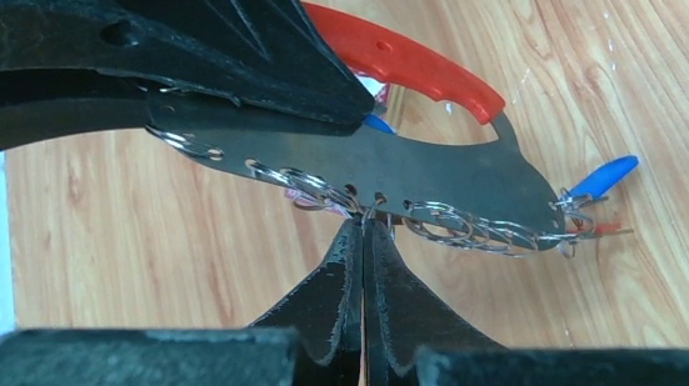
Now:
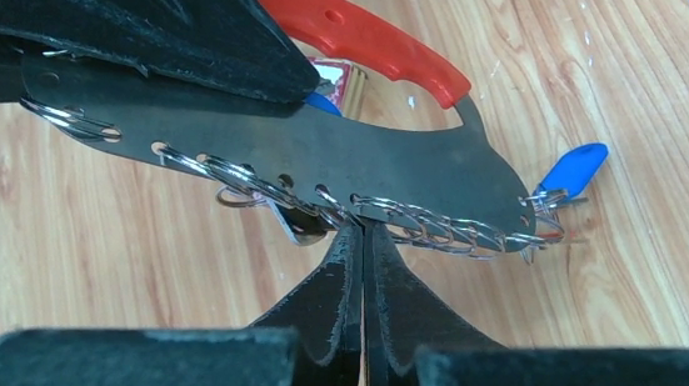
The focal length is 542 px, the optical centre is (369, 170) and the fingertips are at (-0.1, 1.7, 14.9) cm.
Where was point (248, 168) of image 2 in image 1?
[321, 178]
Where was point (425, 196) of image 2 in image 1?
[466, 201]
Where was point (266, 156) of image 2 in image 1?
[334, 169]
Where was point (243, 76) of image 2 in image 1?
[313, 104]
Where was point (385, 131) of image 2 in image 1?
[431, 146]
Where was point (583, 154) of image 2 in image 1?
[615, 164]
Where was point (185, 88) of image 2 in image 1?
[267, 114]
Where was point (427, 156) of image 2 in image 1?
[467, 167]
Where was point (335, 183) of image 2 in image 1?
[390, 191]
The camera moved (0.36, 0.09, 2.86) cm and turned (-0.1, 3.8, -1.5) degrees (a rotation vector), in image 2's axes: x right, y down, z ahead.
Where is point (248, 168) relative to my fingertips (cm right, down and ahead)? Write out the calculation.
In image 1: (321, 178)
Lens distortion: small
With the camera's turn undone = (321, 178) rotated by (0.1, -3.8, 1.5) degrees = (284, 175)
Disparity in x = 284 - 248 = 36 px
Pixels from centre = 284 - 369 = -85 px
Depth = (focal length * move right - pixels from centre * move ahead) / disparity = (542 * 0.36 - (-85) * 2.86) / 36 = (195.12 - (-243.1)) / 36 = 438.22 / 36 = 12.2 cm
Right of the camera = (x - centre x) * depth / focal length = (248 - 369) * 12.2 / 542 = -2.7 cm
Down from the camera = (y - centre y) * depth / focal length = (168 - 170) * 12.2 / 542 = 0.0 cm
From the fingertips = (right, down, depth) - fingertips = (-2.7, 0.0, 12.2) - (-0.1, 1.7, 14.9) = (-2.6, -1.7, -2.7) cm
Between the fingers? no
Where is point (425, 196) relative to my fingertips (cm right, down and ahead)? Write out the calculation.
In image 1: (466, 201)
Lens distortion: small
With the camera's turn undone = (466, 201) rotated by (0.1, -3.8, 1.5) degrees = (428, 202)
Disparity in y = 202 - 196 = 6 px, too small to triangulate
Depth: about 15.7 cm
Right of the camera = (x - centre x) * depth / focal length = (425 - 369) * 15.7 / 542 = 1.6 cm
Down from the camera = (y - centre y) * depth / focal length = (196 - 170) * 15.7 / 542 = 0.8 cm
From the fingertips = (right, down, depth) - fingertips = (1.6, 0.8, 15.7) - (-0.1, 1.7, 14.9) = (1.7, -0.9, 0.8) cm
Between the fingers? maybe
